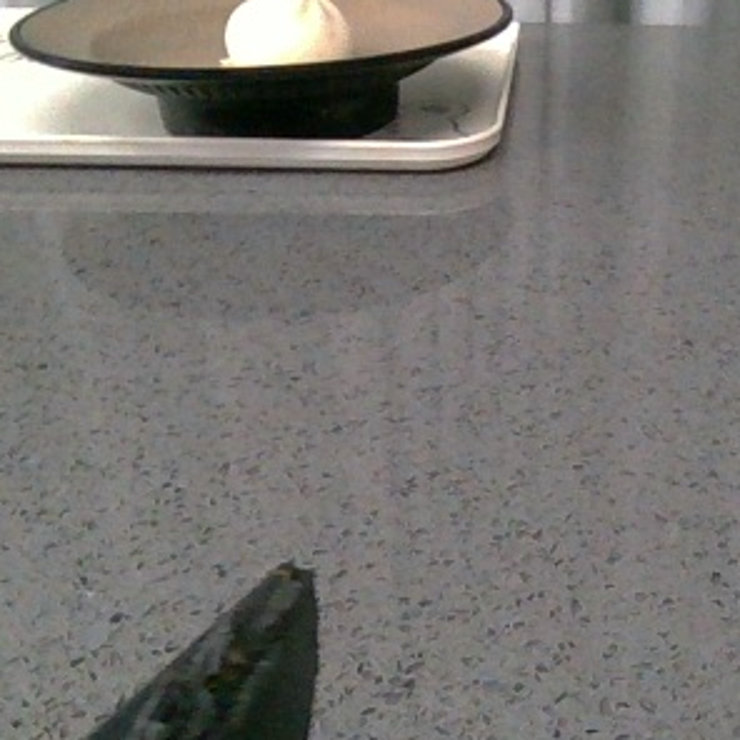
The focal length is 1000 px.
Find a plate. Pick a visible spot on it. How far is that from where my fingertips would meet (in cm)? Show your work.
Where the fingertips would meet: pixel (598, 595), depth ≈ 10.0 cm
Plate: pixel (151, 36), depth ≈ 50.2 cm
Ahead = object depth − fingertip depth = 50.2 − 10.0 = 40.2 cm
Right of the fingertips ≈ -19.5 cm
Down from the fingertips ≈ -19.3 cm
Total distance = √(ahead² + right² + down²) = √(40.2² + (-19.5)² + (-19.3)²) = 48.7 cm
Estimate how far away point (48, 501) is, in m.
0.228
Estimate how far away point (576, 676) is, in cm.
18.5
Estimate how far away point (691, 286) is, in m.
0.332
